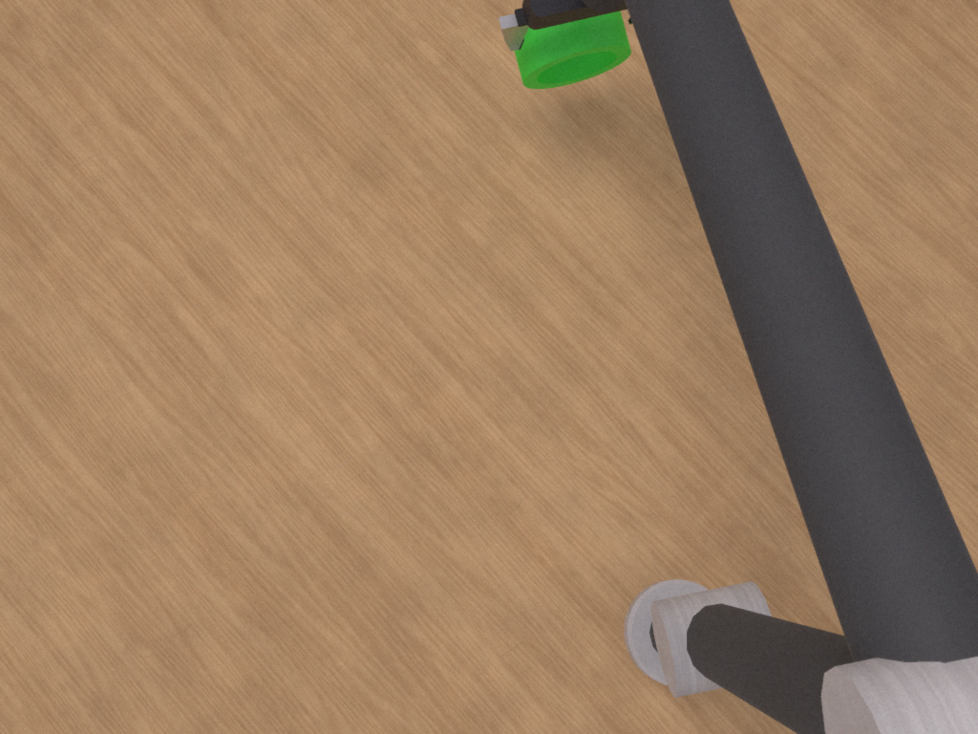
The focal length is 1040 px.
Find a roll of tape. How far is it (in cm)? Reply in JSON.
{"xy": [570, 45], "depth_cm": 90.3}
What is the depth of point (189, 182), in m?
1.13
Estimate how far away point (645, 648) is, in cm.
98.5
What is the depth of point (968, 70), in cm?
115.2
